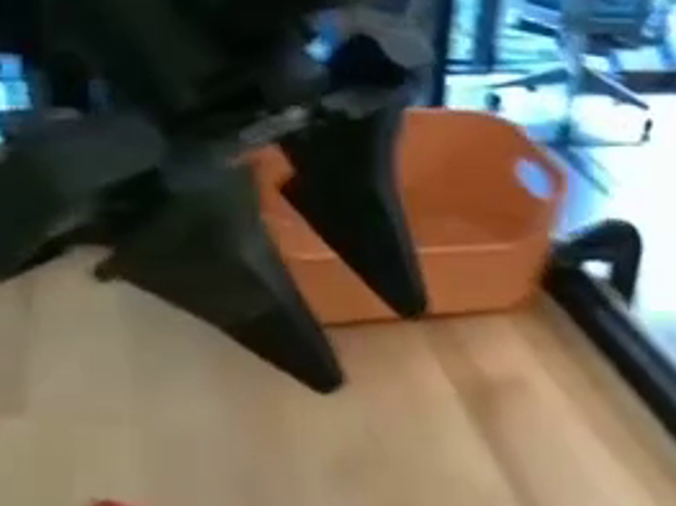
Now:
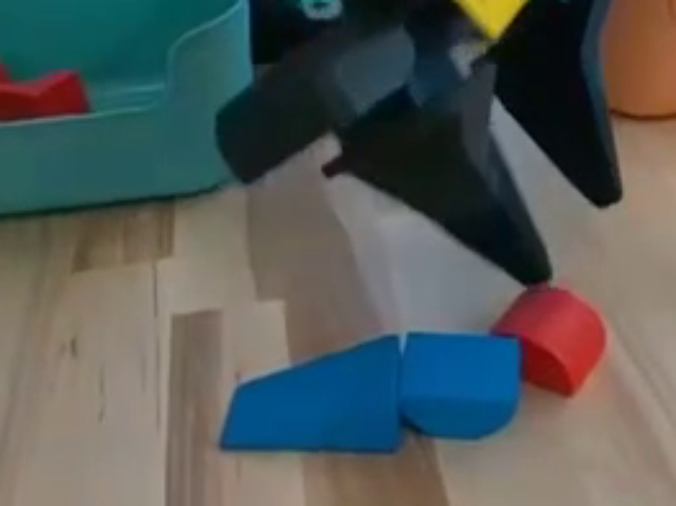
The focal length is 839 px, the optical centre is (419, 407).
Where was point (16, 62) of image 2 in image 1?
out of view
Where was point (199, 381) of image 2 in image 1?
out of view
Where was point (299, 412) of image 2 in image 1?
out of view
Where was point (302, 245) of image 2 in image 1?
out of view
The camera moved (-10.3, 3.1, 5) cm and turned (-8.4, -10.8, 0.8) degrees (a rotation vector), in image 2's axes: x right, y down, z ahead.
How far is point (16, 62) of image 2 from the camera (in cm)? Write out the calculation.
Match in image 1: out of view, so can't triangulate
Depth ≈ 43.9 cm
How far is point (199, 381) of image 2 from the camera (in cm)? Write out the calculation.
Match in image 1: out of view, so can't triangulate
Depth ≈ 30.0 cm
